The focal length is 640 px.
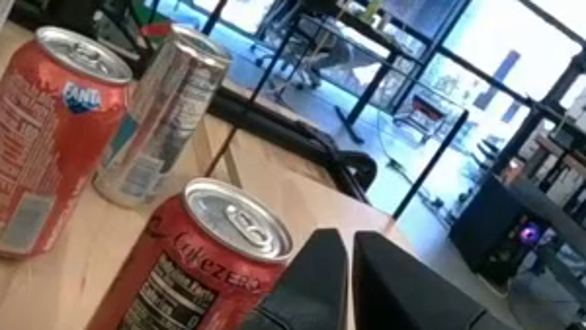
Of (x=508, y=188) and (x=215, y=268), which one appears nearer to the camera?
(x=215, y=268)

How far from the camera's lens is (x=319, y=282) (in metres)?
0.083

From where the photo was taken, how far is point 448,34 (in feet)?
15.343

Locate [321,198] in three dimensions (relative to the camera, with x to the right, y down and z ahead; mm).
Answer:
(24, 28, 538)

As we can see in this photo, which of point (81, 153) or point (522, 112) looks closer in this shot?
point (81, 153)

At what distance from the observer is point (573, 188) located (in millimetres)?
3627

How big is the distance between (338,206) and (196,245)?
30.0 cm

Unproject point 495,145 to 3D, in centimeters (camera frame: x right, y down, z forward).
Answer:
(145.6, -14.2, 455.4)

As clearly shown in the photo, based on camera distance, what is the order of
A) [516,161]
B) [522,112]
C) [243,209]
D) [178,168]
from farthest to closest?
[522,112]
[516,161]
[178,168]
[243,209]

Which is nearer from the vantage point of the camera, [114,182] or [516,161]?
[114,182]

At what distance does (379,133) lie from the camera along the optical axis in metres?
4.453

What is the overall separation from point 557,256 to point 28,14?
3.570m

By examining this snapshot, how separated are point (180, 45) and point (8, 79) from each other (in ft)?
0.463

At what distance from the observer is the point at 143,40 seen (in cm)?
75.5

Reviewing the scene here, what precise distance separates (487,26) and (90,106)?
4775 millimetres

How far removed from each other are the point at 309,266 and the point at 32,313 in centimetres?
27.1

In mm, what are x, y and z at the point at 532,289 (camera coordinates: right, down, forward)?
(1356, 707, 3585)

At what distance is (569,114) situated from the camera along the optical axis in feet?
14.065

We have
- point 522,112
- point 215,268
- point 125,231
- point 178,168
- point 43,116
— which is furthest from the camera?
point 522,112

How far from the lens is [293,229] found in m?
0.450

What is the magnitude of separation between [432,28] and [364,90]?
793 millimetres

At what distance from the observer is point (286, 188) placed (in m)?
0.508

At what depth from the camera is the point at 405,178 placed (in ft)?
13.444
